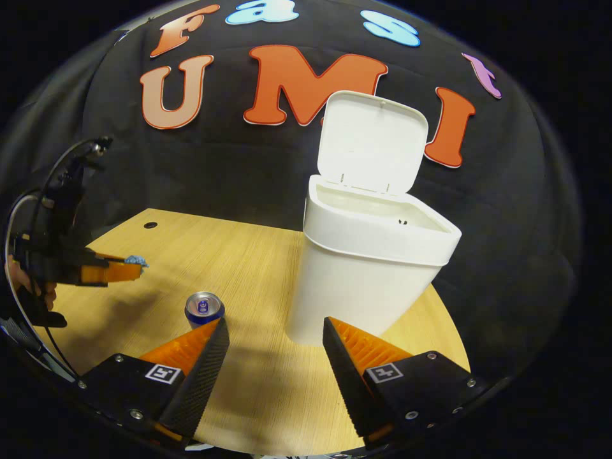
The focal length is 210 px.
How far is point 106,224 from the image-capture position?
531 mm

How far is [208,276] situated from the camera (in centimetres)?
43.6

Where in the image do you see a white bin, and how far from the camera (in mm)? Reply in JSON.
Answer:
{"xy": [368, 268], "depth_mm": 203}

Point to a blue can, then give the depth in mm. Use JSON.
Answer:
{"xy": [204, 308], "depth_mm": 240}

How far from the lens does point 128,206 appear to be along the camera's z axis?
1.963 feet

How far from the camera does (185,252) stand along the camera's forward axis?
1.624ft

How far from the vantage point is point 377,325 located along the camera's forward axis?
0.867 feet

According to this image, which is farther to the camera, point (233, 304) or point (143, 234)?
point (143, 234)

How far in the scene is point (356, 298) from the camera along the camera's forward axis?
0.232 m

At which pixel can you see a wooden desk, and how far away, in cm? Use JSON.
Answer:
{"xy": [246, 268], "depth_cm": 49.5}

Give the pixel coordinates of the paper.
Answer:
[138, 260]

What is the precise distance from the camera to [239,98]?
41.5 centimetres

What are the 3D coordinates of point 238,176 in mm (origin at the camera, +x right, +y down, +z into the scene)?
(-203, -185, 585)

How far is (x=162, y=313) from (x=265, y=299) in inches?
8.88

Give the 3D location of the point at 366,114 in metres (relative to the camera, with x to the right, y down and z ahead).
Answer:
(0.110, -0.218, 0.285)

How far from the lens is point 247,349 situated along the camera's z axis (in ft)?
0.945

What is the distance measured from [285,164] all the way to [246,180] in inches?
5.48

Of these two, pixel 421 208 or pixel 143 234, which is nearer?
pixel 421 208

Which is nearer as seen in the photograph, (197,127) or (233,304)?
(233,304)

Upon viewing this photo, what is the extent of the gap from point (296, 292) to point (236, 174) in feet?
1.535

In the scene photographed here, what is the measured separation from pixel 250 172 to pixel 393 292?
1.713 feet
